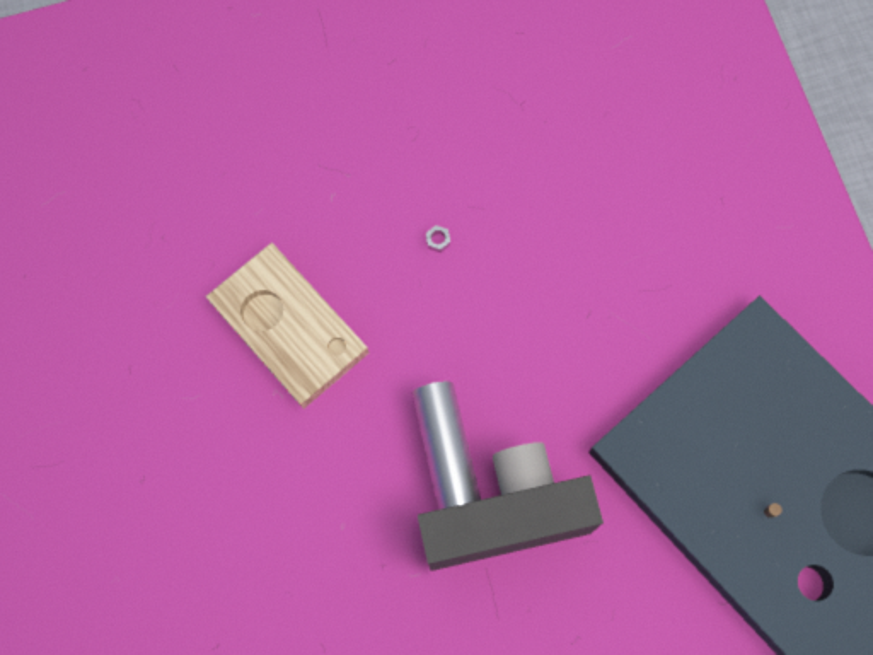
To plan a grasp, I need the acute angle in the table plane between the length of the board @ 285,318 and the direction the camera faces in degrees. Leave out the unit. 38
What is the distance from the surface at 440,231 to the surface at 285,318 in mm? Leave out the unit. 102
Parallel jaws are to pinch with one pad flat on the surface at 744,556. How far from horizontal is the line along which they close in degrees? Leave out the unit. 90
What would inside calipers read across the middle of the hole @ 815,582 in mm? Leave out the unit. 18
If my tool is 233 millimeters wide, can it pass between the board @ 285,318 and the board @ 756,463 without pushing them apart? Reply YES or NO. NO
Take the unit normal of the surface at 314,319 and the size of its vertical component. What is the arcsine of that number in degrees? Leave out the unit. 90
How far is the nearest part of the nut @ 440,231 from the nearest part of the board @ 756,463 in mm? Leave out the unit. 140
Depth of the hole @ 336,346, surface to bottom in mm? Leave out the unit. 4
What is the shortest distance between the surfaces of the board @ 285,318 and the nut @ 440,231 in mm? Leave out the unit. 66
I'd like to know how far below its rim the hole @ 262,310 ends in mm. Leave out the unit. 8
